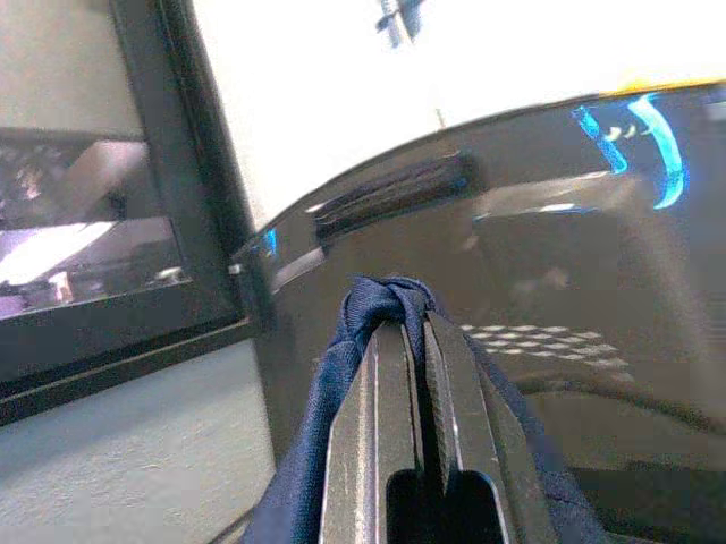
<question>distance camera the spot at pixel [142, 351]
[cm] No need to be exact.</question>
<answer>56 centimeters</answer>
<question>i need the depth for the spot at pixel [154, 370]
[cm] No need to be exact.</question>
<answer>57 centimeters</answer>
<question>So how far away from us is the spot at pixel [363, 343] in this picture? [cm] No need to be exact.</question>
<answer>10 centimeters</answer>
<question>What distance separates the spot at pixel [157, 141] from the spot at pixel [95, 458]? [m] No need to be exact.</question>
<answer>0.42 meters</answer>
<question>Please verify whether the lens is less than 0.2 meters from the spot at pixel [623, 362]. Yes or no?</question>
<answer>No</answer>
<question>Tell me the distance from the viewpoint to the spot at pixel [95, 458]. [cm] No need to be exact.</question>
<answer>53 centimeters</answer>
